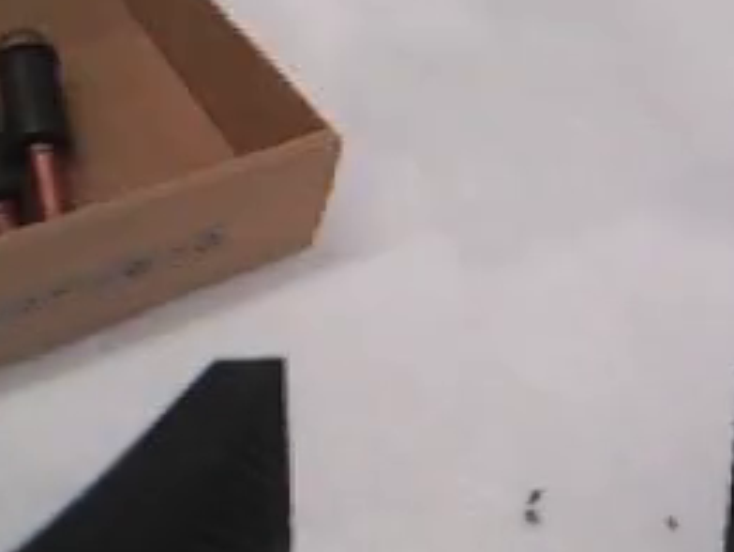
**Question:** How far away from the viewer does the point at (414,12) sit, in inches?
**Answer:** About 16.6 inches

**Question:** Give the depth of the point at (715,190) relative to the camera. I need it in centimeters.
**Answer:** About 39.5 centimeters

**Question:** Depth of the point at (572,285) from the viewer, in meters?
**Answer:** About 0.356 meters

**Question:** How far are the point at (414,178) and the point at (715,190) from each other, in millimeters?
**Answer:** About 91 millimeters

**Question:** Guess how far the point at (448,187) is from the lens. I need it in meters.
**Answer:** About 0.372 meters

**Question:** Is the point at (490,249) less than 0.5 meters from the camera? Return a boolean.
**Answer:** True

